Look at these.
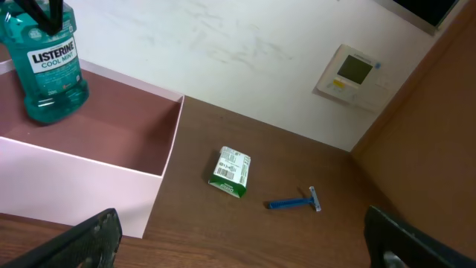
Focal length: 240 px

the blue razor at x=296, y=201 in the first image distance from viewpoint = 41.4 cm.
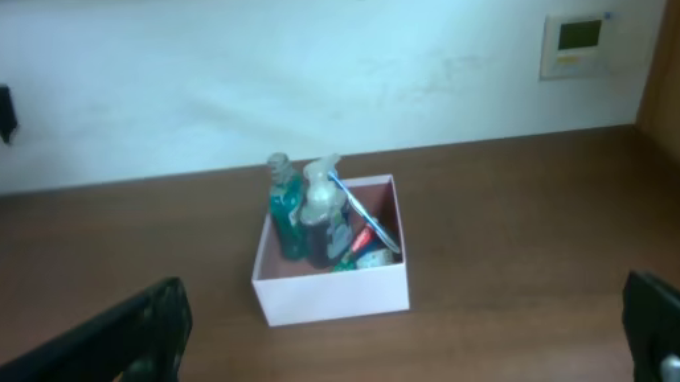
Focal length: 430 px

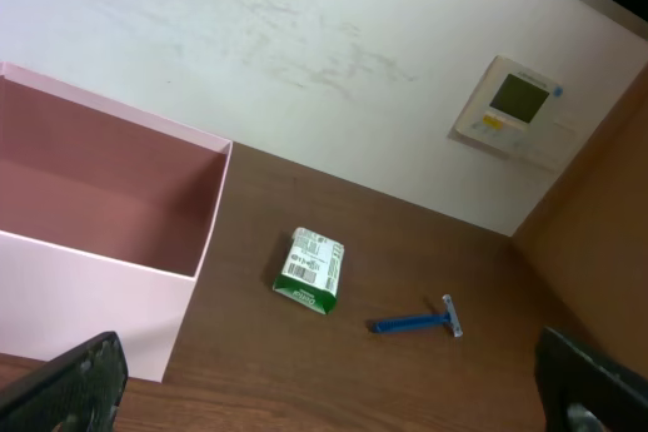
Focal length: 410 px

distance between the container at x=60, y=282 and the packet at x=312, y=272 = 20.7 cm.
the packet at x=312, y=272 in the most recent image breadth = 5.4 cm.
